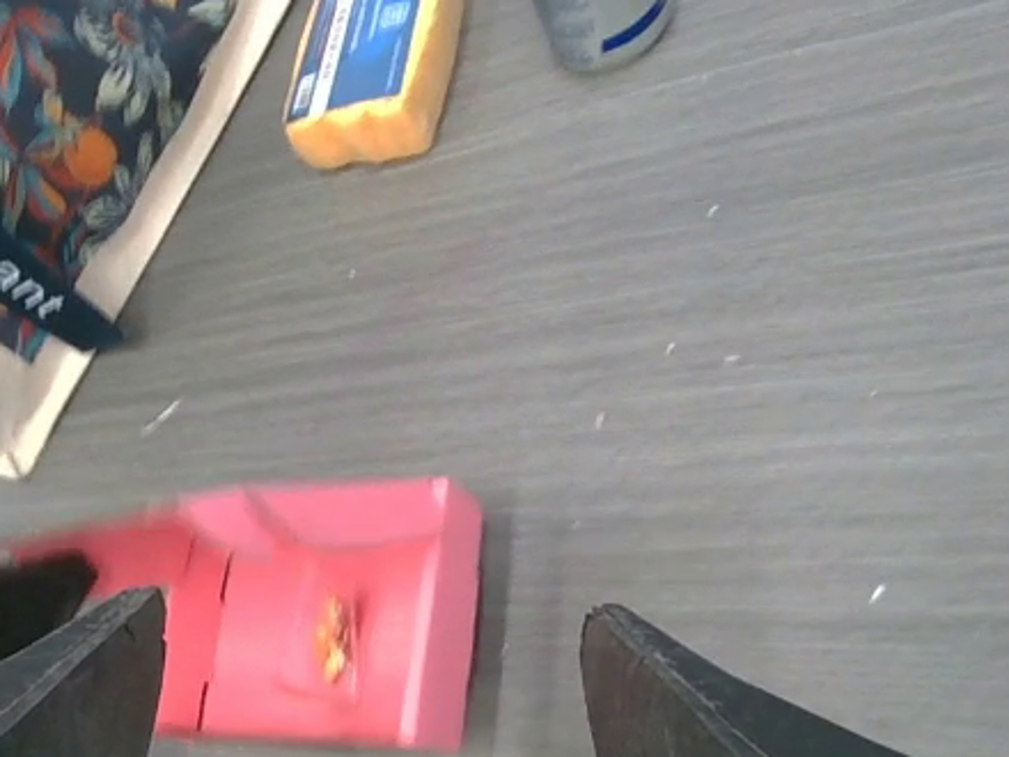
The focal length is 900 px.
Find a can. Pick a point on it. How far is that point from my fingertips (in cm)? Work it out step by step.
Where the fingertips would meet: pixel (369, 619), depth: about 14.9 cm
Can: pixel (604, 12), depth: about 34.4 cm
Forward = object depth - fingertip depth = 34.4 - 14.9 = 19.5 cm
Right of the fingertips: about 8.7 cm
Down from the fingertips: about -21.0 cm
Total distance = sqrt(forward^2 + right^2 + down^2) = sqrt(19.5^2 + 8.7^2 + (-21.0)^2) = 29.9 cm
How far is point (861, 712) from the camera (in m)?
0.240
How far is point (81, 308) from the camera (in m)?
0.431
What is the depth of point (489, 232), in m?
0.366
